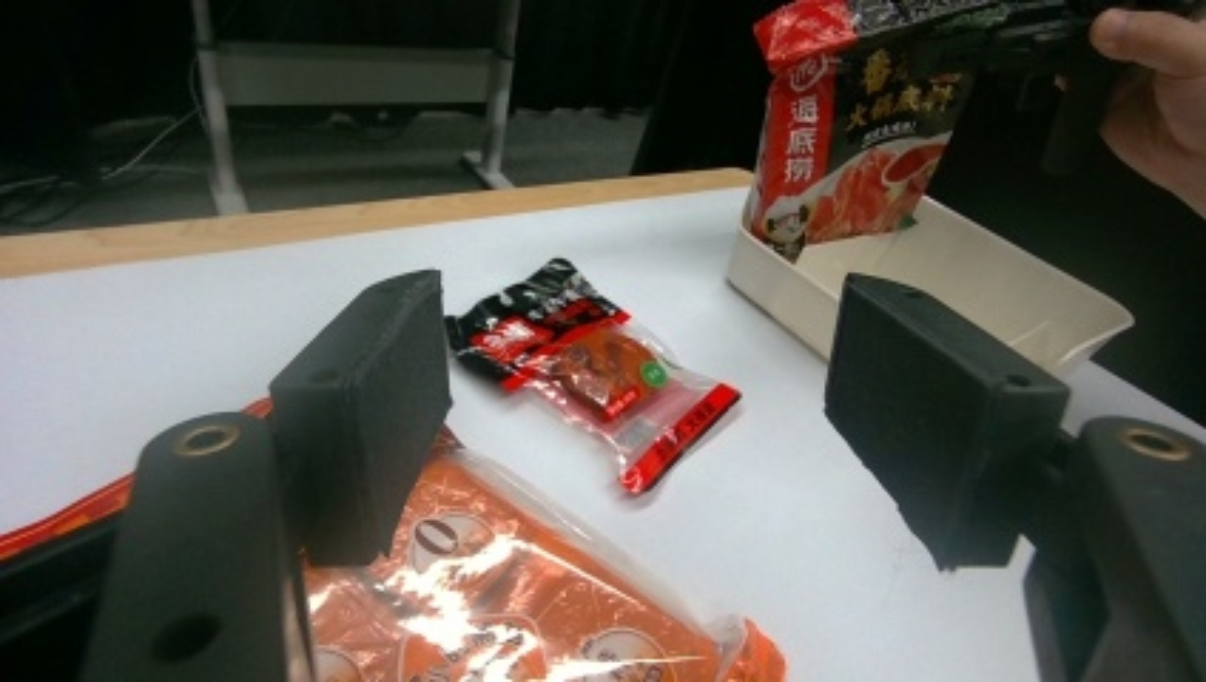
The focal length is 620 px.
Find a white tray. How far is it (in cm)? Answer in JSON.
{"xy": [1028, 305], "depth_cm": 43.1}
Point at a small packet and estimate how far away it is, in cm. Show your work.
Position in the image: (547, 336)
Opposite edges: (494, 296), (690, 447)
Apparent span = √((690 − 494)² + (447 − 296)²) = 247 px
Actual span ≈ 15.1 cm
Distance from the camera = focal length × actual span / apparent span = 620 × 15.1 / 247 = 37.9 cm
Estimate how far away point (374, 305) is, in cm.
9.2
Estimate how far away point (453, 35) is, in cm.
210.4
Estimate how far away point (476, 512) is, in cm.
25.7
